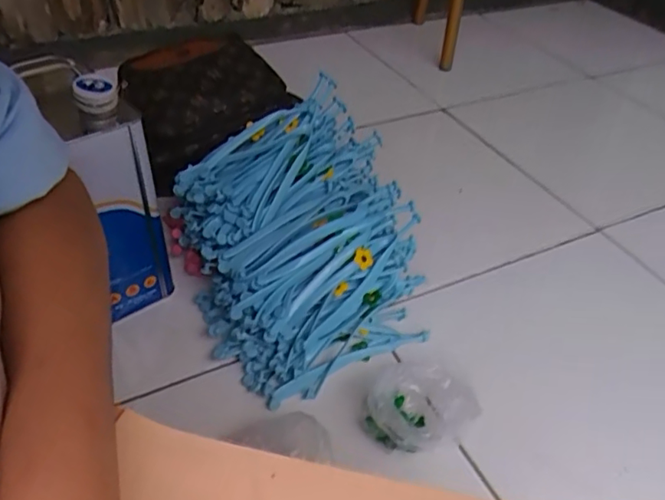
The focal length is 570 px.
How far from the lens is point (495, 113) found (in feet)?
3.469

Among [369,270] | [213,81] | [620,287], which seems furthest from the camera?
[213,81]

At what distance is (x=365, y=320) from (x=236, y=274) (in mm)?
155

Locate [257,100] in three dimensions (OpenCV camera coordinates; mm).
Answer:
(-102, -202, 770)

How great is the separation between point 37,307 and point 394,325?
0.471m

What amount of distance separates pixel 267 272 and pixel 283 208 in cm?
8.9

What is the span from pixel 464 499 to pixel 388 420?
25.7 cm

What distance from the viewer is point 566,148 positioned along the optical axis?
108.9cm

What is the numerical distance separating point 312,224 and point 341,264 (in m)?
0.054

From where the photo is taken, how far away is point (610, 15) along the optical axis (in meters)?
1.386

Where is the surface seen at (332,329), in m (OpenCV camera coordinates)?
(0.000, 0.086, 0.618)

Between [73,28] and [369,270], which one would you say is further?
[73,28]

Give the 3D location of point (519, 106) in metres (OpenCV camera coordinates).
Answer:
(0.349, -0.268, 1.059)

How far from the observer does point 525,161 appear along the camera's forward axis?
1.095 meters

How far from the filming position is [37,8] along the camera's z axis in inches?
38.27

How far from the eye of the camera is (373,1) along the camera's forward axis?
4.027 feet

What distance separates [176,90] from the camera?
0.776m

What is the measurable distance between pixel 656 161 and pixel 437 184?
1.607 feet

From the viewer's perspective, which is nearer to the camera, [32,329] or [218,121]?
[32,329]

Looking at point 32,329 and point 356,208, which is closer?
point 32,329

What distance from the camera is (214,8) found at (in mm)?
1120

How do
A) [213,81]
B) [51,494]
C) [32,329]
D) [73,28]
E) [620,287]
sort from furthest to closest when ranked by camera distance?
1. [73,28]
2. [213,81]
3. [620,287]
4. [32,329]
5. [51,494]

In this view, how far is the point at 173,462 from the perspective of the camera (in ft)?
0.939
